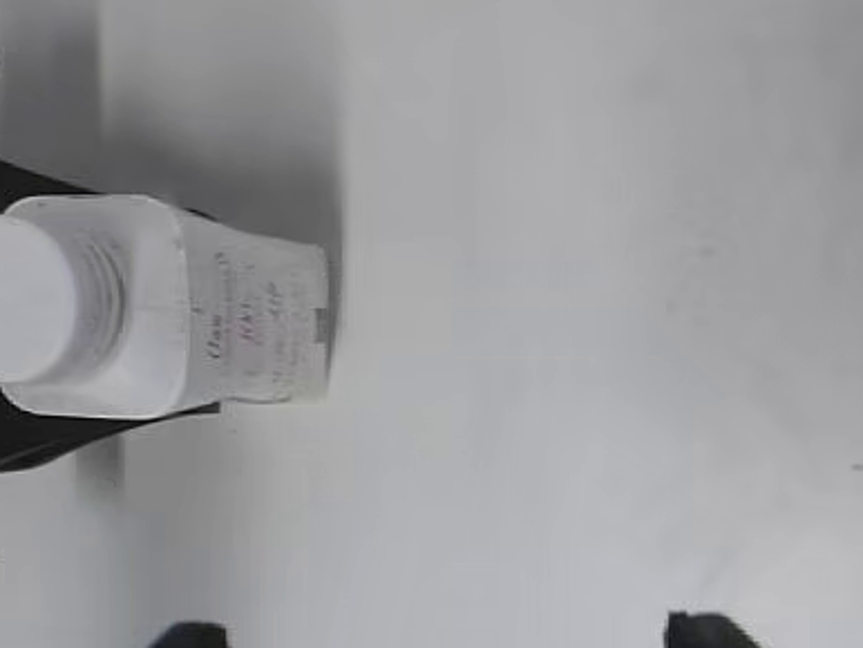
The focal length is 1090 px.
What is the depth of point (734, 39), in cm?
31.7
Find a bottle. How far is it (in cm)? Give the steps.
Pixel: (173, 311)
Edge pixels: (133, 195), (133, 418)
Span in pixels = 418 - 195 = 223 px
True span ~ 5.9 cm
Depth = focal length * true span / span in pixels = 1090 * 5.9 / 223 = 28.8 cm
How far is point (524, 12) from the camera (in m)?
0.34
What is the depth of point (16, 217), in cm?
26.9
